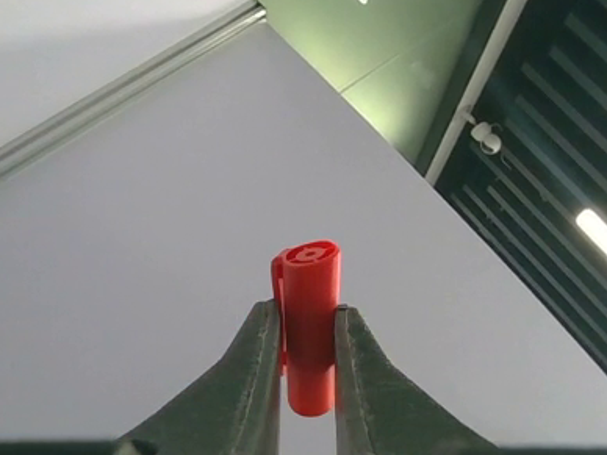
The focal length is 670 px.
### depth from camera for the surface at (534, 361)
The camera is 910 millimeters from the surface at (534, 361).

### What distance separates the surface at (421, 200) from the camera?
Roughly 1005 millimeters from the viewpoint.

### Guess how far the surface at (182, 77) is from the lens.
The camera is 1060 millimeters from the surface at (182, 77).

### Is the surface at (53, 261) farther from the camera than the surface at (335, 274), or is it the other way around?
The surface at (53, 261), by depth.

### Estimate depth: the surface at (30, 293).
Roughly 911 millimeters.

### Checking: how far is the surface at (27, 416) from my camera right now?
Depth: 849 millimeters.

